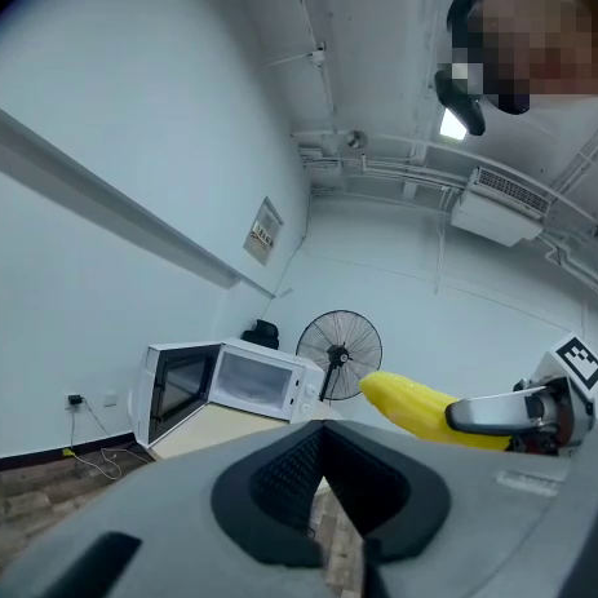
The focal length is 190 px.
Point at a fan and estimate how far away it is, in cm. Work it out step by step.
Position in the image: (342, 342)
Edge pixels: (323, 316), (358, 385)
Apparent size = √((358 − 323)² + (385 − 316)²) = 77 px
Physical size ≈ 68.1 cm
Distance from the camera = focal length × physical size ÷ apparent size = 190 × 68.1 ÷ 77 = 168.0 cm
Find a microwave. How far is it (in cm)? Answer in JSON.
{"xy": [239, 375], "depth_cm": 95.8}
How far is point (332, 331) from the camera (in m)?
1.694
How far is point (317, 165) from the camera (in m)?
1.914
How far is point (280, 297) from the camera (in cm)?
236.6
